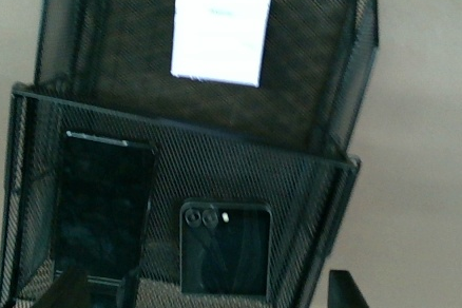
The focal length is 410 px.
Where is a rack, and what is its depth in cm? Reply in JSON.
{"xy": [36, 181], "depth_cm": 34.4}
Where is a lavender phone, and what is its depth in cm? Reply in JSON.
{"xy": [220, 31], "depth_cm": 33.5}
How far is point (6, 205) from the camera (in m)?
0.314
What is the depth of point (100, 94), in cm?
42.8
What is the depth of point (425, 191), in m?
0.460
